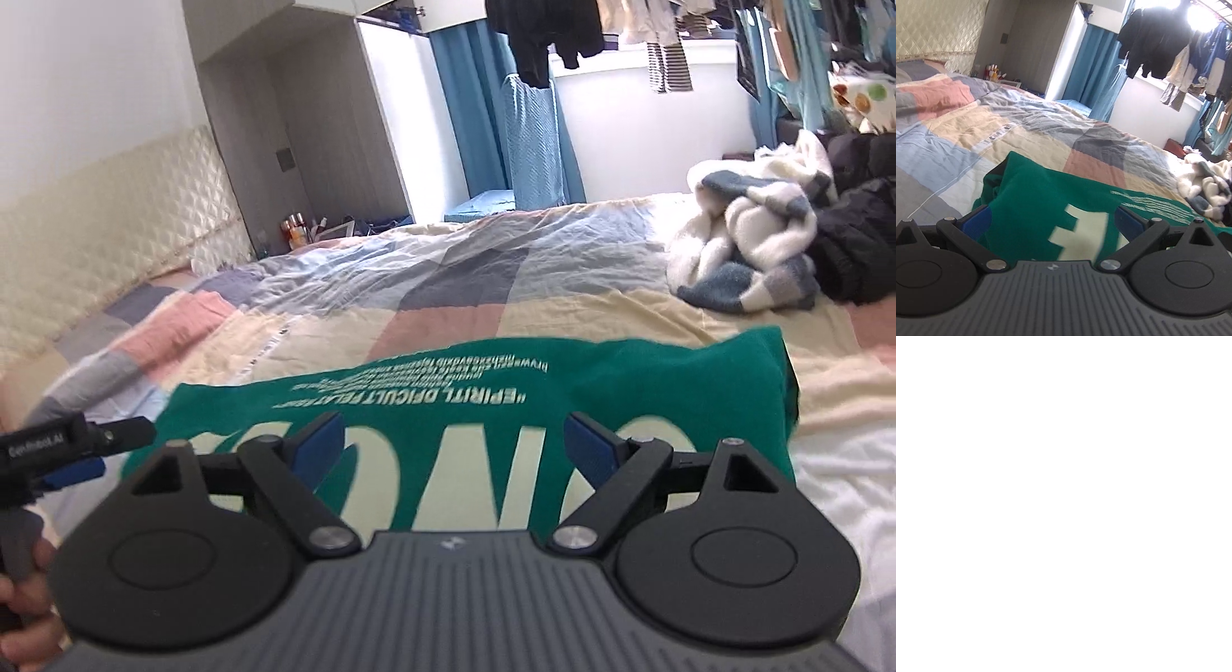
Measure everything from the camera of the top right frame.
I want to know how far the patchwork quilt @ (938,145) is from the green sweatshirt @ (1054,191). Give it in mm.
328
I want to know how far the spot at (971,299) is from the spot at (1022,173). Give it in mm.
190
I want to know how far the spot at (950,16) is from the spot at (1118,70). Give it in mm.
1192
I want to know how far the spot at (1149,107) is from the spot at (1035,53). Give it in mm.
1463
Need depth of the green sweatshirt @ (1054,191) from the camera. Give it in mm.
231
The spot at (1035,53) closer than 2400 mm to the lens?
yes
Which is the closer of the two, the spot at (1022,173) or the patchwork quilt @ (938,145)?
spot at (1022,173)
